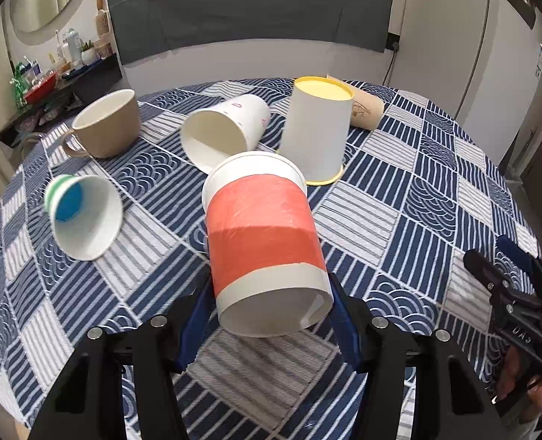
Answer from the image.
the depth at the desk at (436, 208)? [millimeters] 218
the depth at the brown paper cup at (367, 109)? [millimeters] 261
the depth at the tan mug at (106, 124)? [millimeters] 206
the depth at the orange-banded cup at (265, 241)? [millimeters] 96
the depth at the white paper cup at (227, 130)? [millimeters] 202
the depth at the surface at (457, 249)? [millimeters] 185
